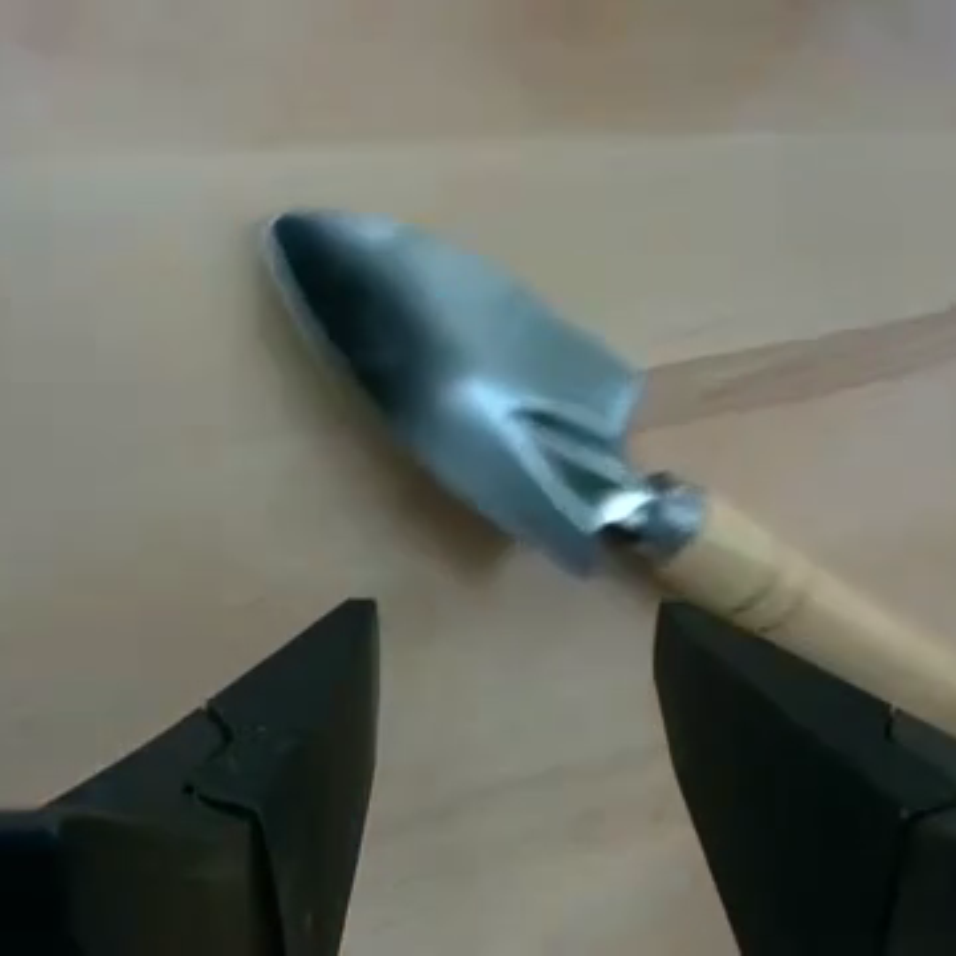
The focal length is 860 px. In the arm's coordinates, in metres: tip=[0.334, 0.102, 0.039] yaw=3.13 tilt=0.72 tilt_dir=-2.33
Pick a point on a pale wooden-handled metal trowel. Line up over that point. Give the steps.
Pale wooden-handled metal trowel: at (497, 386)
Spot straight below the gripper: (370, 630)
Error right in the picture: about 0.013 m
Error up in the picture: about 0.040 m
Picture right, in the arm's axes = (cos(yaw), sin(yaw)) = (cos(3.13), sin(3.13)) = (-1.000, 0.012)
Picture up, in the arm's axes = (-sin(yaw), cos(yaw)) = (-0.012, -1.000)
Move = error right * picture right + error up * picture up = 0.013 * (-1.000, 0.012) + 0.040 * (-0.012, -1.000) = (-0.013, -0.040) m
Target = tip + move = (0.334, 0.102) + (-0.013, -0.040) = (0.321, 0.062) m
Distance to move = sqrt((-0.013)^2 + (-0.040)^2) = 0.042 m
Lined up before moving (within 0.02 m)? 0.042 >= 0.02, so no
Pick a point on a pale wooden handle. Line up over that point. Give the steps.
Pale wooden handle: at (744, 574)
Spot straight below the gripper: (370, 630)
Error right in the picture: about 0.071 m
Error up in the picture: about 0.011 m
Picture right, in the arm's axes = (cos(yaw), sin(yaw)) = (cos(3.13), sin(3.13)) = (-1.000, 0.012)
Picture up, in the arm's axes = (-sin(yaw), cos(yaw)) = (-0.012, -1.000)
Move = error right * picture right + error up * picture up = 0.071 * (-1.000, 0.012) + 0.011 * (-0.012, -1.000) = (-0.071, -0.010) m
Target = tip + move = (0.334, 0.102) + (-0.071, -0.010) = (0.263, 0.092) m
Distance to move = sqrt((-0.071)^2 + (-0.010)^2) = 0.072 m
Lined up before moving (within 0.02 m)? 0.072 >= 0.02, so no
